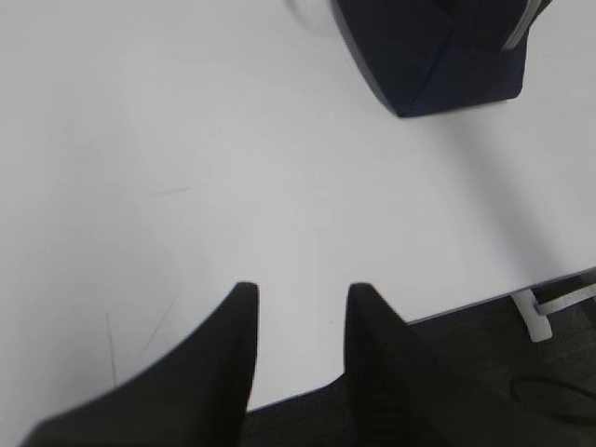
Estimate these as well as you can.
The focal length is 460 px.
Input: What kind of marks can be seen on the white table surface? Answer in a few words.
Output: Thin dark scratches or scuff lines
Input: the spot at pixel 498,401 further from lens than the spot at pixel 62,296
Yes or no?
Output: No
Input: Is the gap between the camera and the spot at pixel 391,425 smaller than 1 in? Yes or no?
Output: No
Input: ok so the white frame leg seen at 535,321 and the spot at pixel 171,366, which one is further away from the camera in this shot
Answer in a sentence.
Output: Comparing the spot at pixel 171,366 and the white frame leg seen at 535,321, the more distant object is the white frame leg seen at 535,321.
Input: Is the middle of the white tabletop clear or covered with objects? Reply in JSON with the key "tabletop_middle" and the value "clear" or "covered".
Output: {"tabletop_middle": "clear"}
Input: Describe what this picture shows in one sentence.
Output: A gripper's two dark, blurry fingers point toward a mostly bare white table with a dark blue object near its far edge, and a dark floor shows below the table.
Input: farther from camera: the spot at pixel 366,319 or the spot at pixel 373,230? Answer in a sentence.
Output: Between the spot at pixel 366,319 and the spot at pixel 373,230, the greater distance from the camera belongs to the spot at pixel 373,230.
